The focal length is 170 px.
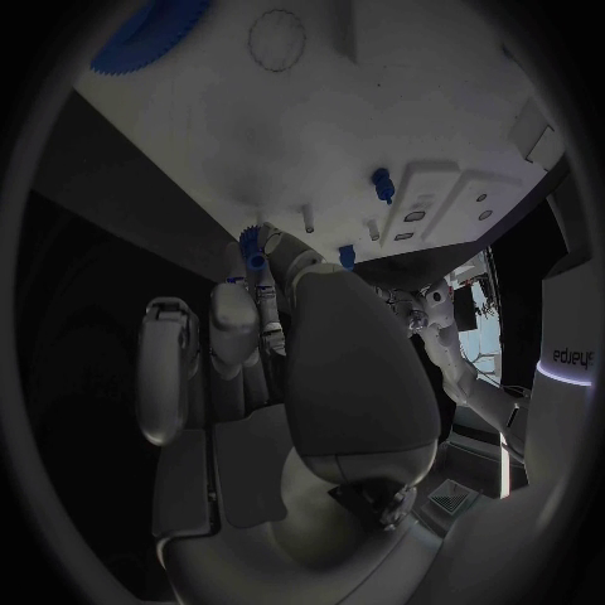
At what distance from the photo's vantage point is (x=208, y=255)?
18.9 centimetres

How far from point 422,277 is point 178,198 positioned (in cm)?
55.6

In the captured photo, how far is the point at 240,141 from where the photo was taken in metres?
0.075

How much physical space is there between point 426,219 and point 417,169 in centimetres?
7.9

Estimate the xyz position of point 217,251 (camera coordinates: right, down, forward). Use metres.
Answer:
(-0.098, -0.049, 0.188)

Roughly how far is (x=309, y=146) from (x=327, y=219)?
7.4 cm

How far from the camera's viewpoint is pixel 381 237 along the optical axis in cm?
19.1

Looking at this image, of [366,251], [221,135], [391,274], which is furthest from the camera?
[391,274]

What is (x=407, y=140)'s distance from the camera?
0.258 ft

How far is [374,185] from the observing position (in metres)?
0.118

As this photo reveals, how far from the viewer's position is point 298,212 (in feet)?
0.461

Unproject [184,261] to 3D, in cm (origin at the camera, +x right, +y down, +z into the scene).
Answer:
(-14.7, -4.1, 18.7)

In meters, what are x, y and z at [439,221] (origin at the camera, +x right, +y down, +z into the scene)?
(0.163, -0.075, 0.147)

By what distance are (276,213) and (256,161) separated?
0.049m

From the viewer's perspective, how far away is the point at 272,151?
0.086 metres

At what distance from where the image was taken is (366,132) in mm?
78

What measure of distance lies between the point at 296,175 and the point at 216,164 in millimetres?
54

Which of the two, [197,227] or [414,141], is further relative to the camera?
[197,227]

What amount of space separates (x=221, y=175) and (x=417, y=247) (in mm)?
276

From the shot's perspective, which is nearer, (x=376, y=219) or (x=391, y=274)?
(x=376, y=219)

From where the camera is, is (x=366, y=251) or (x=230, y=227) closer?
(x=230, y=227)

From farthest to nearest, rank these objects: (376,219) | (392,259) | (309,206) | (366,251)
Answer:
(392,259) > (366,251) > (376,219) > (309,206)

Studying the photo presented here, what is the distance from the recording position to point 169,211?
0.363ft
